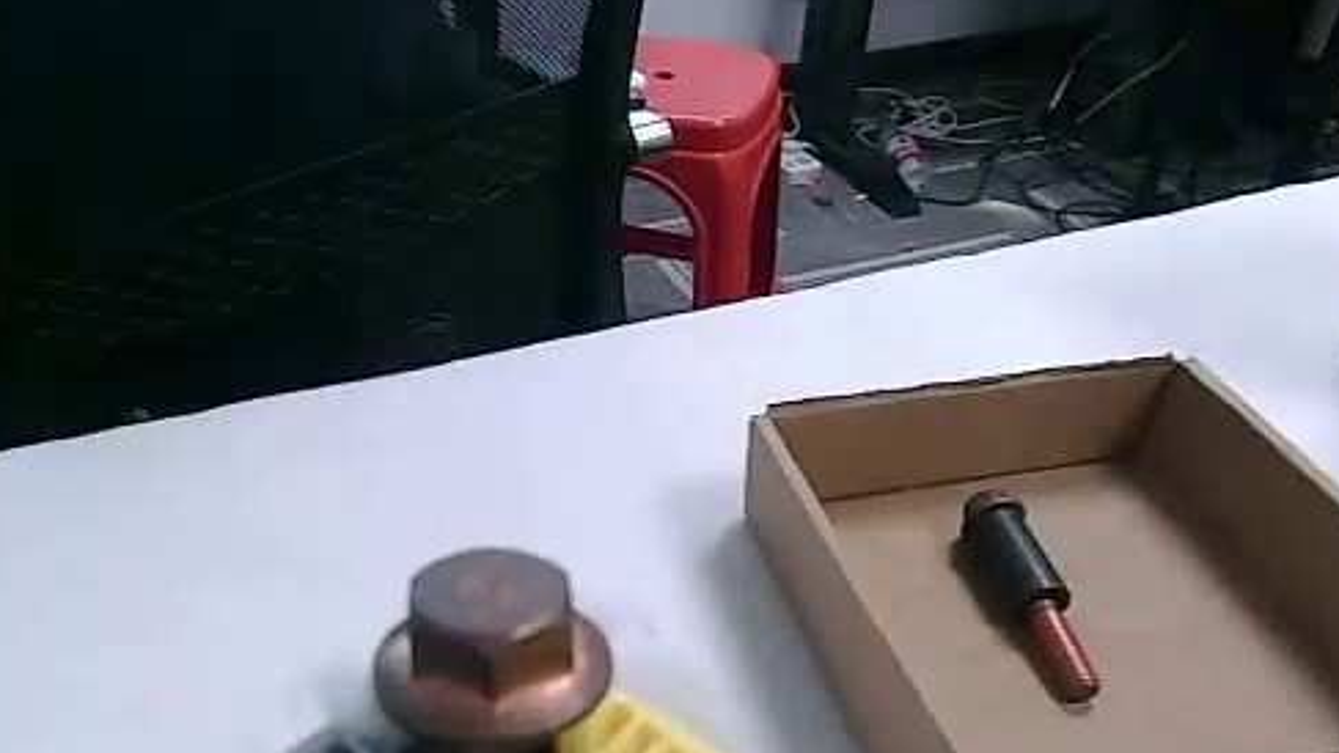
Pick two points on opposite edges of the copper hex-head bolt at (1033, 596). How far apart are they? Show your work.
Real span ≈ 2.1 cm
Endpoints: (999, 615), (1062, 581)
Span in the image = √((1062 - 999)² + (615 - 581)²) = 72 px
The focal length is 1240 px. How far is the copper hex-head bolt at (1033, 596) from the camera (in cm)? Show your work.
Depth = focal length · real span / span in the image = 1240 · 2.1 / 72 = 36.2 cm
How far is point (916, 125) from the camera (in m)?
2.348
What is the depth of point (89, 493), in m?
0.448
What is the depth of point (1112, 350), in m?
0.502
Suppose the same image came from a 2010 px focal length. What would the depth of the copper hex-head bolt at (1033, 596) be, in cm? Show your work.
Depth = focal length · real span / span in the image = 2010 · 2.1 / 72 = 58.6 cm
